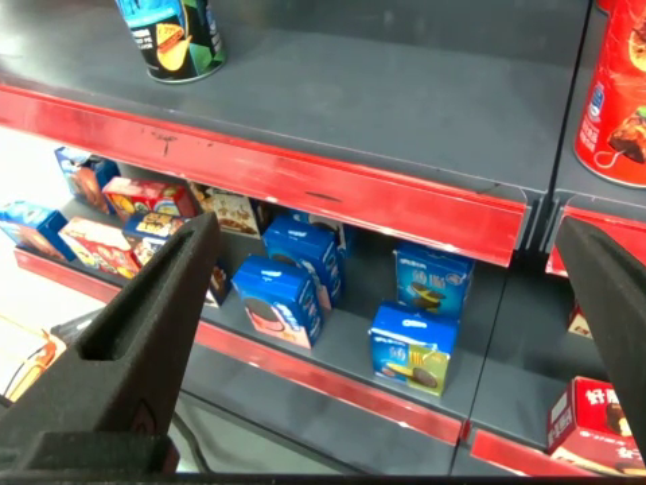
> Depth check: is pixel (164, 271) in front of pixel (473, 169) from the camera's point of view?
yep
> What distance is pixel (233, 306) from the camera at? Reply in plain English.
It's 65.5 cm away.
> Find the depth of pixel (442, 329). Reply in plain English.
It's about 49.4 cm away.
